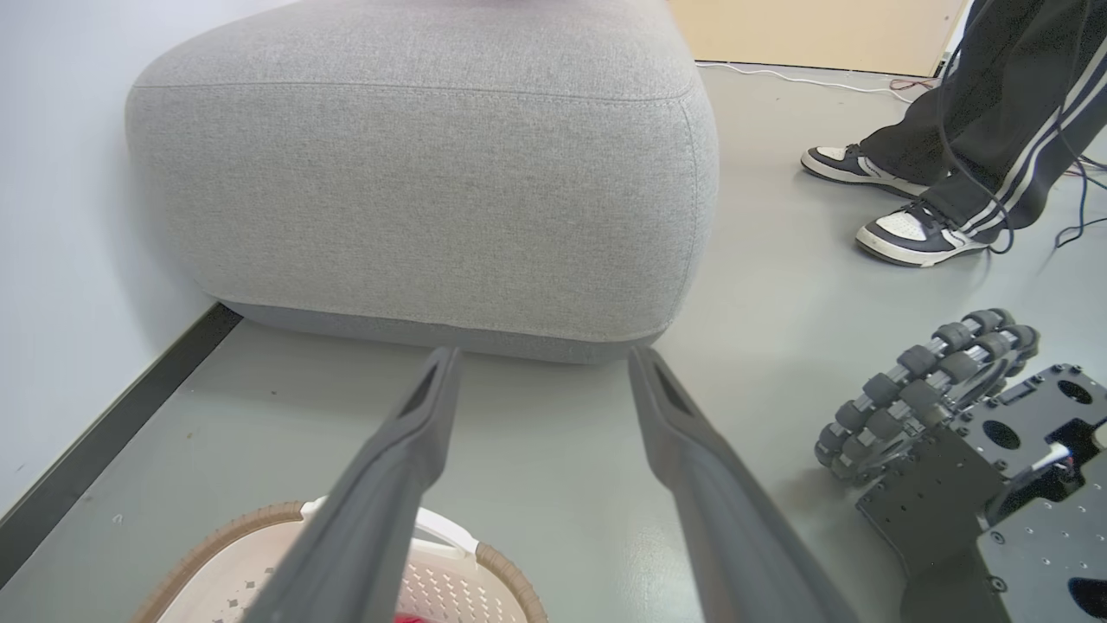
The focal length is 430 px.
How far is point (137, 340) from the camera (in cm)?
46.6
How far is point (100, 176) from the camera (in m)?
0.400
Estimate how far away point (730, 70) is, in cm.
169.3
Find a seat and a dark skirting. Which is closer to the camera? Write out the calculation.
Seat: at (431, 190), depth ≈ 33.3 cm
Dark skirting: at (111, 414), depth ≈ 44.3 cm
Depths: 33.3 < 44.3
Closer to the camera: seat
